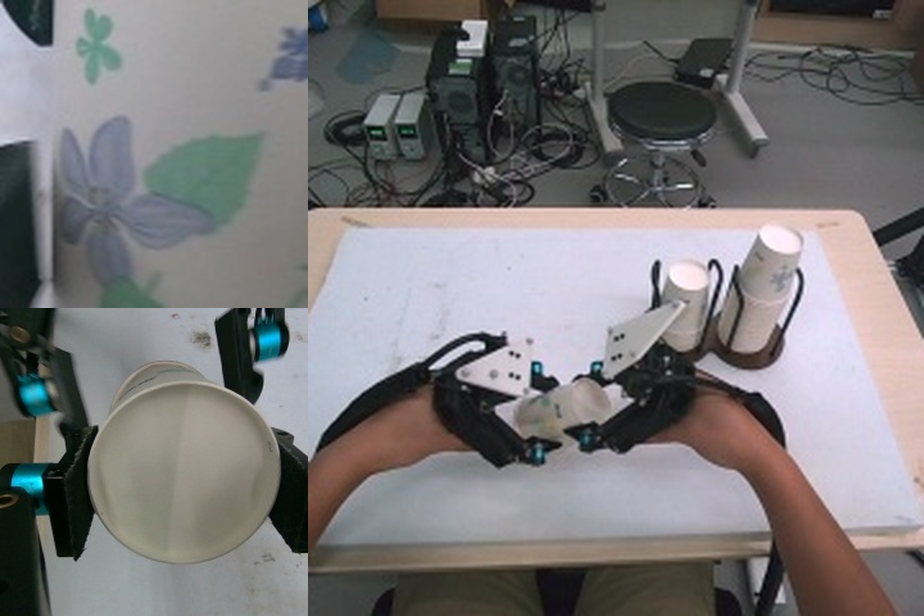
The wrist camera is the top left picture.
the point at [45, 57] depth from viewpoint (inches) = 10.3
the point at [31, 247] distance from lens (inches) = 3.9
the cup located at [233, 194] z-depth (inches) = 3.0
